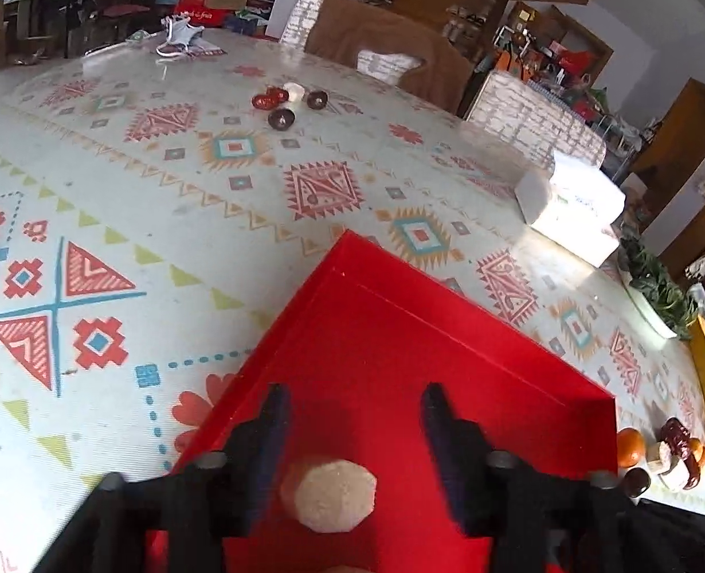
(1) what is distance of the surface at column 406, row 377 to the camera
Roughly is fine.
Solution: About 20 cm from the camera.
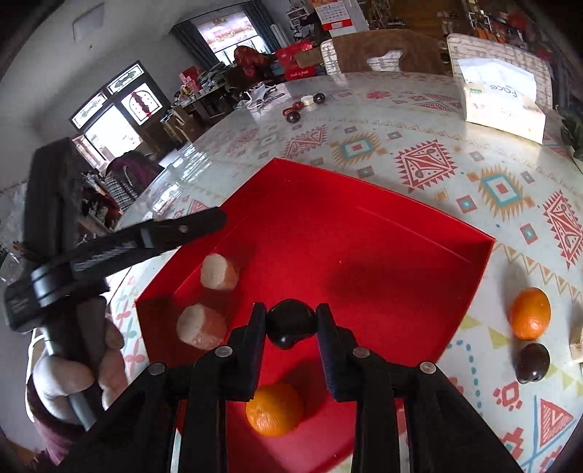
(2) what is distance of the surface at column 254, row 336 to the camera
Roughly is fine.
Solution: About 9 cm from the camera.
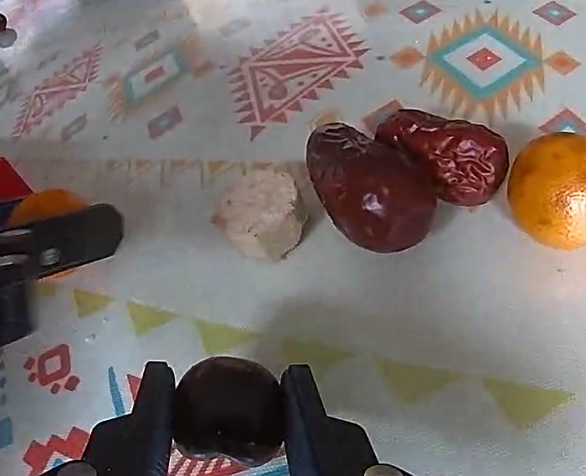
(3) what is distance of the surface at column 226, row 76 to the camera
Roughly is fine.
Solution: About 26 cm from the camera.
